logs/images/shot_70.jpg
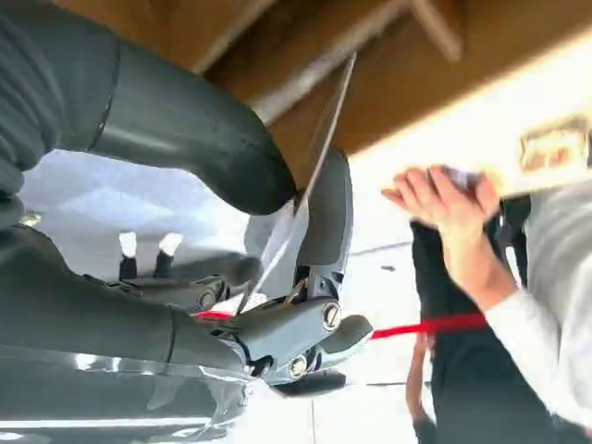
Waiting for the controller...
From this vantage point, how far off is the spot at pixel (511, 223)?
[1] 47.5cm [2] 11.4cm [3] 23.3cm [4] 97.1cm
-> [4] 97.1cm
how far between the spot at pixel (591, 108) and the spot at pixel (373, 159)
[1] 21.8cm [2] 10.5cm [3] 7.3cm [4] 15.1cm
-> [1] 21.8cm
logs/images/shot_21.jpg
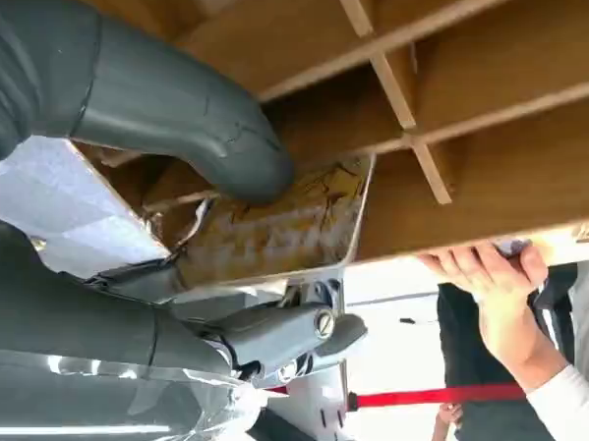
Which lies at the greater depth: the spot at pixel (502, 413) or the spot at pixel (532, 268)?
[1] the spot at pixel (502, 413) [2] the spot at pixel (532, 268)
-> [1] the spot at pixel (502, 413)
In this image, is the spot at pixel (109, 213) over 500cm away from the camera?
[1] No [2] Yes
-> [1] No
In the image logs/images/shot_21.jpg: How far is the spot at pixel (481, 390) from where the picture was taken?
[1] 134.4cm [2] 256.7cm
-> [1] 134.4cm
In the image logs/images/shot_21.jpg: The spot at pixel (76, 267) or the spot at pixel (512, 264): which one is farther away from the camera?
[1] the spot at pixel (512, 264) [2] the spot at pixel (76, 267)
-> [2] the spot at pixel (76, 267)
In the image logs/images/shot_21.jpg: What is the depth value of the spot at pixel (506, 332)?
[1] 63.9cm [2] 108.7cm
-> [1] 63.9cm
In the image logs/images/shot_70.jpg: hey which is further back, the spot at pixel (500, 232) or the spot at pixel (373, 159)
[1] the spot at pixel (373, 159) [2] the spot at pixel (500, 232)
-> [2] the spot at pixel (500, 232)
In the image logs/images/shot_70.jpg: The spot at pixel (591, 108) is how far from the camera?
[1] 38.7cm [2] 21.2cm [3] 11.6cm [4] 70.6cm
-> [1] 38.7cm
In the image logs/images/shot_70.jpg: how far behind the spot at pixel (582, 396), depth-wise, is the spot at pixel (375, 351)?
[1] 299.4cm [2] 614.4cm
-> [1] 299.4cm
